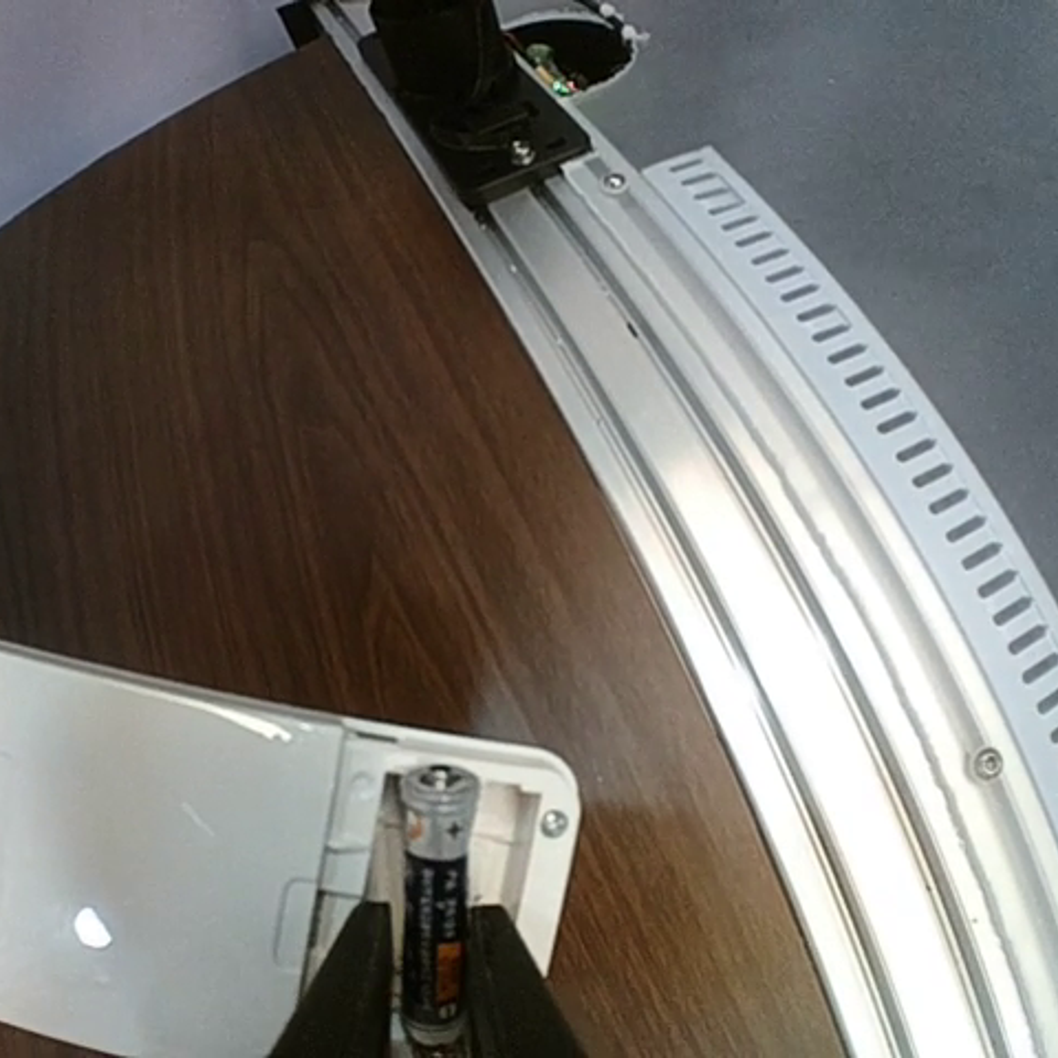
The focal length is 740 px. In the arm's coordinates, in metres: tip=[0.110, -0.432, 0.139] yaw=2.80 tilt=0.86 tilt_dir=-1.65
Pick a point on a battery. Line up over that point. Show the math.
Battery: at (439, 792)
Spot straight below the gripper: (430, 935)
Gap right in the image ~ 0.005 m
Gap up in the image ~ 0.020 m
Image right, in the arm's axes = (cos(yaw), sin(yaw)) = (cos(2.80), sin(2.80)) = (-0.942, 0.335)
Image up, in the arm's axes = (-sin(yaw), cos(yaw)) = (-0.335, -0.942)
Move = gap right * image right + gap up * image up = 0.005 * (-0.942, 0.335) + 0.020 * (-0.335, -0.942) = (-0.011, -0.017) m
New position = tip + move = (0.110, -0.432) + (-0.011, -0.017) = (0.099, -0.449) m
Distance to move = sqrt((-0.011)**2 + (-0.017)**2) = 0.02025 m
Lined up before the move (within 0.02 m)? 0.02025 >= 0.02, so no
